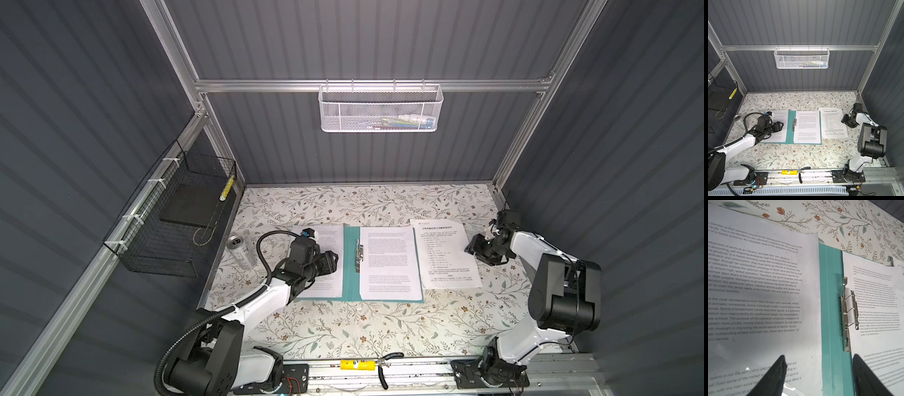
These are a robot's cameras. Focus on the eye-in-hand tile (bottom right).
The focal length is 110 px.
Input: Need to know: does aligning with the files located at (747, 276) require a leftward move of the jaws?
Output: Yes
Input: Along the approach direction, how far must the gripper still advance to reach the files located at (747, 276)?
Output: 4 inches forward.
